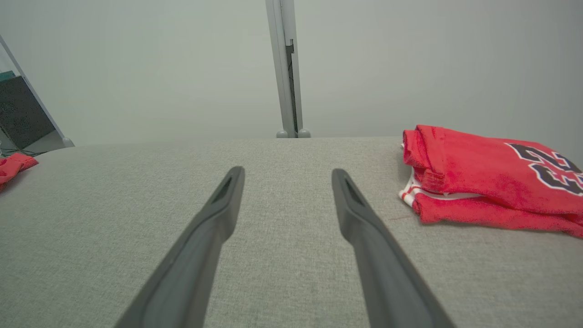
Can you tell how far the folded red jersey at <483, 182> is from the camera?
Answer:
Looking through the camera, the folded red jersey at <483, 182> is about 8.5 inches away.
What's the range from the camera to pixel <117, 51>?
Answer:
Pixel <117, 51> has a depth from the camera of 26.0 inches.
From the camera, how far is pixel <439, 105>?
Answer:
The camera is separated from pixel <439, 105> by 23.4 inches.
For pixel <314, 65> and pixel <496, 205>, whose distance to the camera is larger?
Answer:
Between pixel <314, 65> and pixel <496, 205>, the object deeper in the scene is pixel <314, 65>.
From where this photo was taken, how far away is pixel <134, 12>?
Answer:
The estimated depth of pixel <134, 12> from the camera is 23.3 inches.
